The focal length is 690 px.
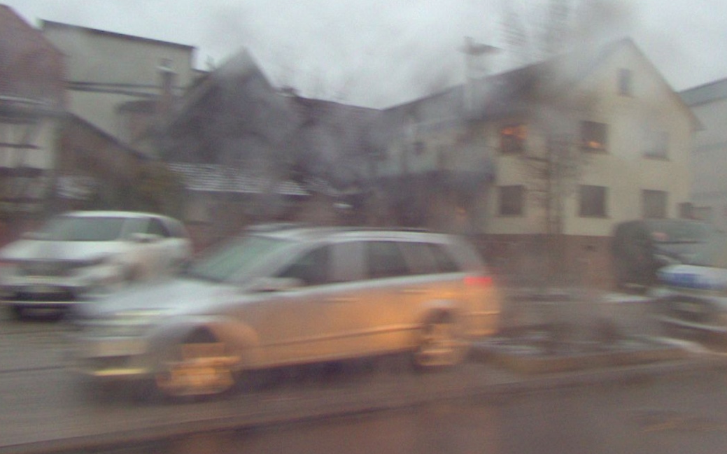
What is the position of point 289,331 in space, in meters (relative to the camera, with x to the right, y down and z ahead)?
(-0.69, 0.93, 6.42)

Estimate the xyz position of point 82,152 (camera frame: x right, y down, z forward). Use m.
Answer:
(-10.89, -2.80, 26.63)

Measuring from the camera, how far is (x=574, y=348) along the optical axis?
8205 mm

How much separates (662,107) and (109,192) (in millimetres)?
24671

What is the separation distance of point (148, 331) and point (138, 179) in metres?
17.6

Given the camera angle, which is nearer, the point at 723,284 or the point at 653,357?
the point at 653,357

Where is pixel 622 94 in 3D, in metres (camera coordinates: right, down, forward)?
(11.64, -5.74, 30.87)

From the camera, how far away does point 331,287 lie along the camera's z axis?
6687 millimetres

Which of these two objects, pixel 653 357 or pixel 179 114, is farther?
pixel 179 114

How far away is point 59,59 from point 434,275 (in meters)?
25.6

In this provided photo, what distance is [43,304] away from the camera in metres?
9.79

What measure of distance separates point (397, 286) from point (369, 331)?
570 mm

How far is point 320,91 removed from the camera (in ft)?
79.5

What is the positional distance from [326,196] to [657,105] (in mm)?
16025

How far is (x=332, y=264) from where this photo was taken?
22.8 ft

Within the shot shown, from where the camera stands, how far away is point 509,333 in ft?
29.5

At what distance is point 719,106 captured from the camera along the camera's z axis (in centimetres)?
4054

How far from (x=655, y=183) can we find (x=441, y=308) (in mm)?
27414

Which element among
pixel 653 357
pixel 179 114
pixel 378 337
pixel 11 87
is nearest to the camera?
pixel 378 337

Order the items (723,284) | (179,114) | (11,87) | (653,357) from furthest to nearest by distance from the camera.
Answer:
1. (179,114)
2. (11,87)
3. (723,284)
4. (653,357)

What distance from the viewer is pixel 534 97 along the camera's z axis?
8.83m

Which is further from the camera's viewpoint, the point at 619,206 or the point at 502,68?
the point at 619,206

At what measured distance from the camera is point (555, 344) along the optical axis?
27.0ft
